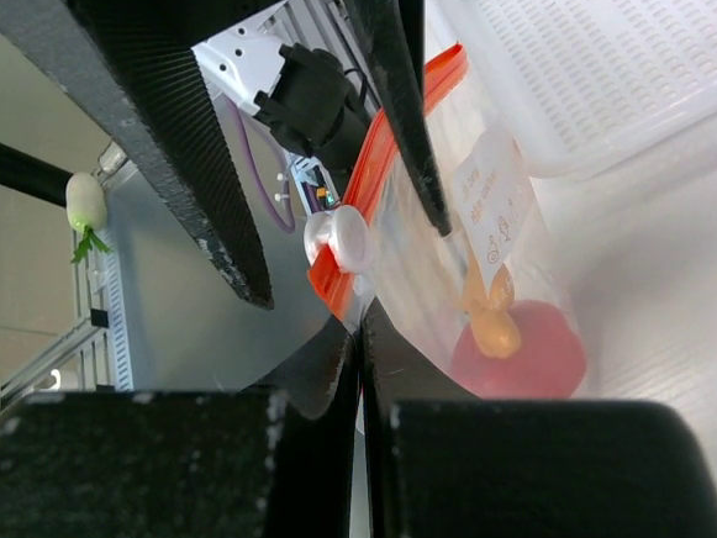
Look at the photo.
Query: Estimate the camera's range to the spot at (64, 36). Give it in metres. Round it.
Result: Its depth is about 0.09 metres.
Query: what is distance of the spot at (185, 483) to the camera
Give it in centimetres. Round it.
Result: Around 3 centimetres.
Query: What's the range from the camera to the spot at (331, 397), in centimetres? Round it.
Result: Somewhere near 7 centimetres.
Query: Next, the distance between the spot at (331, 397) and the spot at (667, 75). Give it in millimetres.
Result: They're about 454 millimetres apart.
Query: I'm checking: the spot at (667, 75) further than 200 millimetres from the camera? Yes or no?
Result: Yes
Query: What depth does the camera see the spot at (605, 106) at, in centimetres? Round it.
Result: I'd say 42 centimetres.
